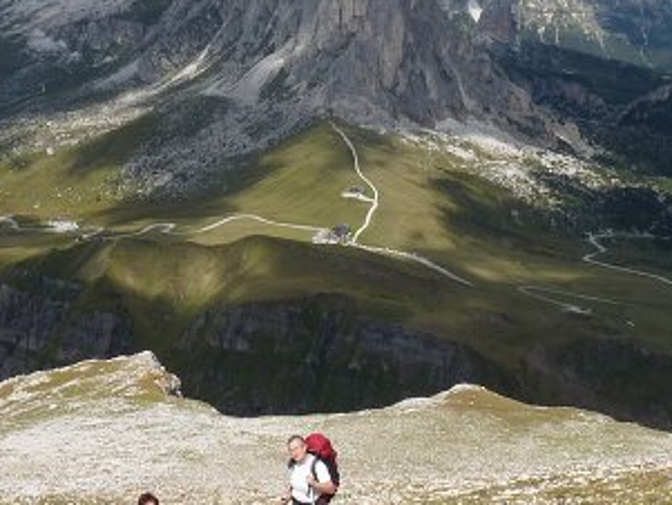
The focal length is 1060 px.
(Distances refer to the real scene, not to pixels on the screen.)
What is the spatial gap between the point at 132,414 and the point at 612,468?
40.6 metres

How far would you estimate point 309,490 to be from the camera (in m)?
27.1

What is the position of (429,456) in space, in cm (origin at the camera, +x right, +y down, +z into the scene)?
(510, 1141, 6022)

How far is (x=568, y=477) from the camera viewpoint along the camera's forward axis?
43121 millimetres

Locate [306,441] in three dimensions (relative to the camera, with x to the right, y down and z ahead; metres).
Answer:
(-0.82, 5.00, 28.22)

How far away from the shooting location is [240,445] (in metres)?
63.1

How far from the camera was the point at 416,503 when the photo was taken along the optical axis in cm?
3987

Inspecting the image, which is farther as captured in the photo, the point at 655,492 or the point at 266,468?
the point at 266,468

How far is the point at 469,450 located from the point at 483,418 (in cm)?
1165

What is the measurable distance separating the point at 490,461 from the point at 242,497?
54.0 ft

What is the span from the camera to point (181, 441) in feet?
212

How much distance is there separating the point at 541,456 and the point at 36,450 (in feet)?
98.2

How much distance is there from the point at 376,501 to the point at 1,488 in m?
23.0

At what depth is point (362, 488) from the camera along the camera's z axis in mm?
46114

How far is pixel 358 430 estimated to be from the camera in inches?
2665

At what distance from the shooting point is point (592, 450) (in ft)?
204

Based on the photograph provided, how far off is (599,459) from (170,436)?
25.9 m

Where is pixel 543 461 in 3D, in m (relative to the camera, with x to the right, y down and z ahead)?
(10.83, 11.03, 57.50)

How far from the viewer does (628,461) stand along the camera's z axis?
166 feet
